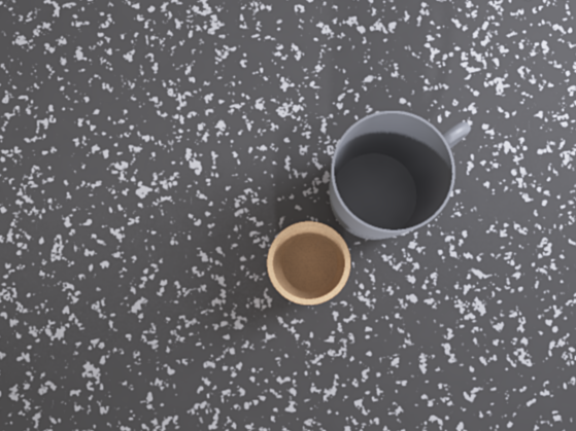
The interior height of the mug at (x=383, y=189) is 101 millimetres.
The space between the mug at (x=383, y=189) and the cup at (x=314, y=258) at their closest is 11 millimetres.
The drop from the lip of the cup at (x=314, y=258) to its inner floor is 47 millimetres.
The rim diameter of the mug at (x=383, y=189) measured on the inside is 86 millimetres.
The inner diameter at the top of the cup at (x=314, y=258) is 60 millimetres.
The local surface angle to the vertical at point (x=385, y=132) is 1 deg.
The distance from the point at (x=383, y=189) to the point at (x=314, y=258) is 93 millimetres.
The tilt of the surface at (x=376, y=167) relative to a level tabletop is 0 deg.
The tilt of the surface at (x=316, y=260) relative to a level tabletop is 0 deg.
